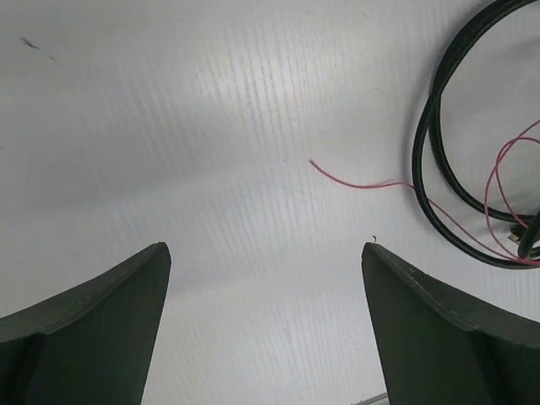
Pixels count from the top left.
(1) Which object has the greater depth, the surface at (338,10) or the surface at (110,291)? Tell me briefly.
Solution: The surface at (338,10), by depth.
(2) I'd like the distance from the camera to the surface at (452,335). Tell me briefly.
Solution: About 7.8 cm from the camera.
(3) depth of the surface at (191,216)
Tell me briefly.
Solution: Estimated at 22.6 cm.
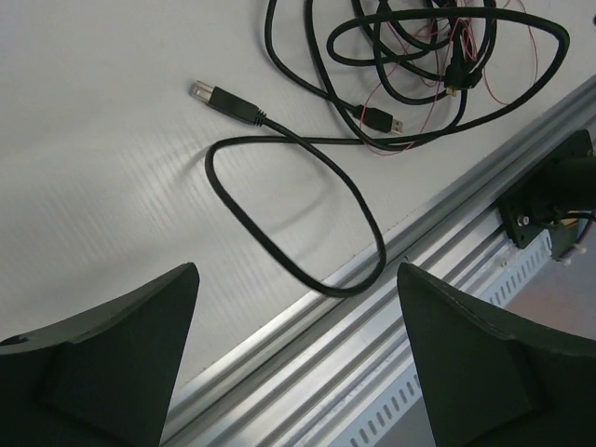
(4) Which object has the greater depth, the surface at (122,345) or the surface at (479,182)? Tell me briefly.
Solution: The surface at (479,182), by depth.
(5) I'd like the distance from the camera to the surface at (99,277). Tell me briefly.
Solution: About 23.4 cm from the camera.
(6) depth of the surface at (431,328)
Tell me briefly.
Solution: Estimated at 10.8 cm.
